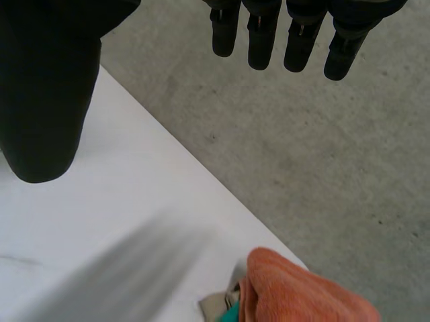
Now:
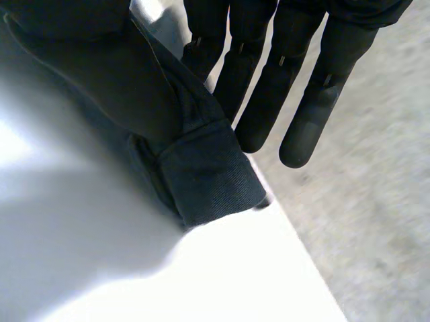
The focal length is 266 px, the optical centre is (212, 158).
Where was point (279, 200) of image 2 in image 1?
[201, 159]
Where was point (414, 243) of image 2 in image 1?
[291, 162]
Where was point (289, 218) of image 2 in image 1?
[211, 169]
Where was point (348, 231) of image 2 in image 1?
[251, 167]
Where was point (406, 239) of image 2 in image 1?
[286, 160]
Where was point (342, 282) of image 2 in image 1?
[256, 202]
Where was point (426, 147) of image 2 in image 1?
[283, 93]
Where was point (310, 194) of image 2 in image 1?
[220, 148]
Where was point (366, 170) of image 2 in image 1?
[251, 120]
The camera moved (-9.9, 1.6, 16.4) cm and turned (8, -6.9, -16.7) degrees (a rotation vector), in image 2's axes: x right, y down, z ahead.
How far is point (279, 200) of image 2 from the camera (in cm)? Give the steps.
Same point in image 1: (201, 159)
Lens distortion: small
Without the rotation = (201, 159) rotated by (-8, 6.9, 16.7) degrees = (227, 197)
Disparity in x = 227 - 279 = -52 px
Pixels from centre = 227 - 212 = 15 px
Depth = (focal length * move right - pixels from centre * move ahead) / disparity = (266 * (-9.9) - 15 * 16.4) / (-52) = (-2633.4 - 246) / (-52) = -2879.4 / (-52) = 55.4 cm
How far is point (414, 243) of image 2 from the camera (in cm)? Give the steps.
Same point in image 1: (291, 162)
Lens distortion: small
Without the rotation = (291, 162) rotated by (-8, 6.9, 16.7) degrees = (318, 229)
Disparity in x = 318 - 414 = -96 px
Pixels from centre = 318 - 212 = 106 px
Depth = (focal length * move right - pixels from centre * move ahead) / disparity = (266 * (-9.9) - 106 * 16.4) / (-96) = (-2633.4 - 1738.4) / (-96) = -4371.8 / (-96) = 45.5 cm
